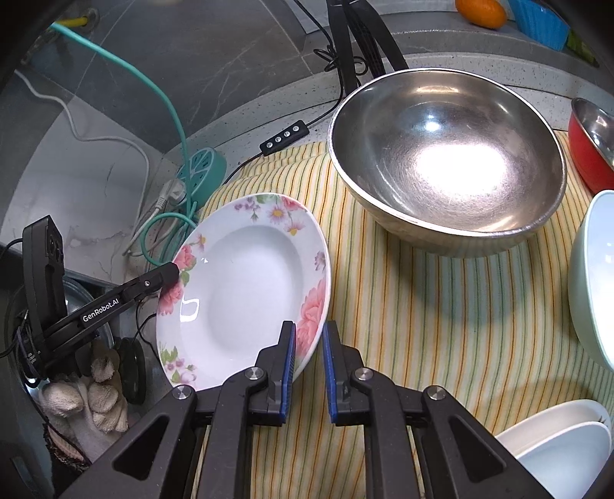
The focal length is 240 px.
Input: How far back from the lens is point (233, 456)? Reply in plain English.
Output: It's about 41 millimetres away.
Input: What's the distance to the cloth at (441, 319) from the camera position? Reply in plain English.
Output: Its depth is about 132 millimetres.
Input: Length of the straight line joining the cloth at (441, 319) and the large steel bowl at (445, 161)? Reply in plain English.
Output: roughly 104 millimetres
